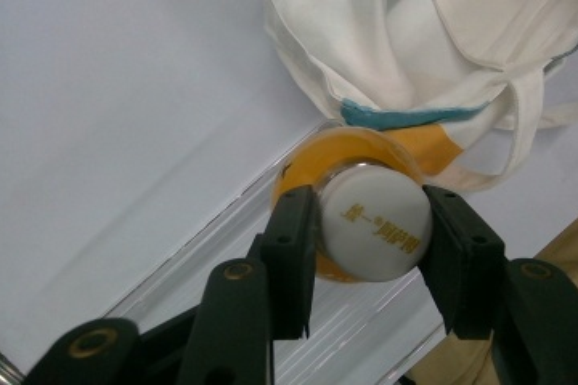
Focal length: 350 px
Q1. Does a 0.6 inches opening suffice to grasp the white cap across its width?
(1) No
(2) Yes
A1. (1)

